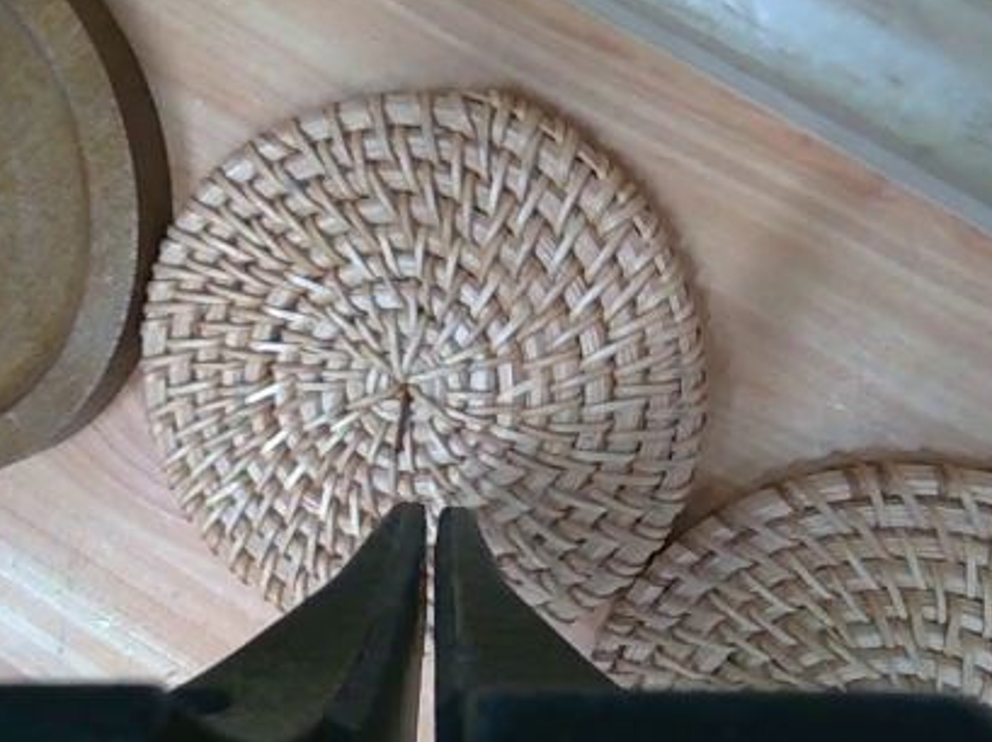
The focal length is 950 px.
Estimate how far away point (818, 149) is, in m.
0.139
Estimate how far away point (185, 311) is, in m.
0.166
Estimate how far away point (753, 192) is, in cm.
14.3
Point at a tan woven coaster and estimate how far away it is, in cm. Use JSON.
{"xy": [420, 301], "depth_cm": 15.5}
